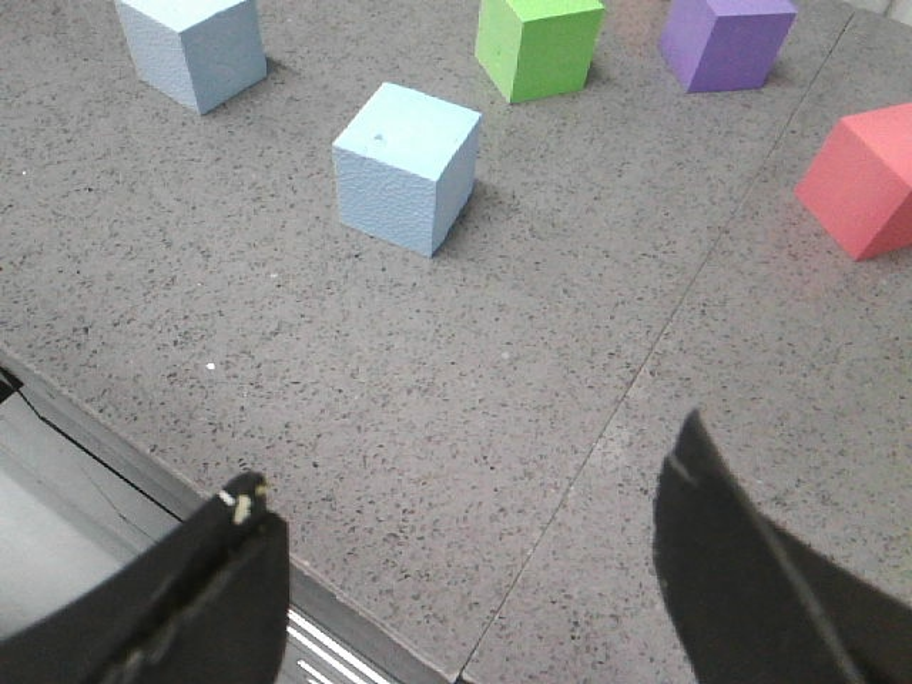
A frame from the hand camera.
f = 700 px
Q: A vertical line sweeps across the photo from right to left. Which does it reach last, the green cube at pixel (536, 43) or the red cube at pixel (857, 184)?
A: the green cube
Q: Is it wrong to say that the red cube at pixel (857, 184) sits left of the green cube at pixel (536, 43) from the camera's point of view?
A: yes
